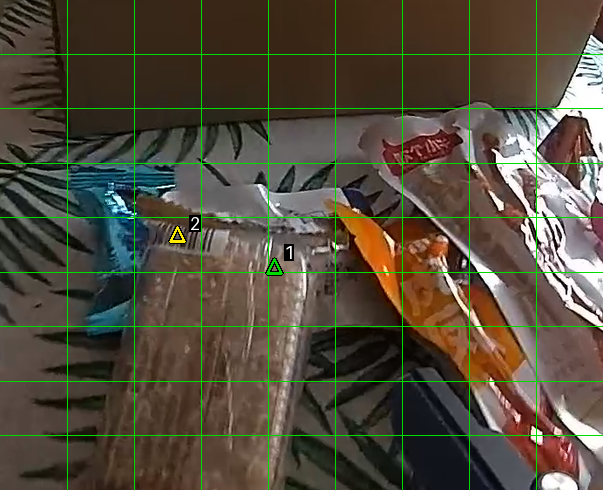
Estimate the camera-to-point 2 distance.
14.0 centimeters
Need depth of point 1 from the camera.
14.0 centimeters
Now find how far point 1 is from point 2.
2.7 centimeters
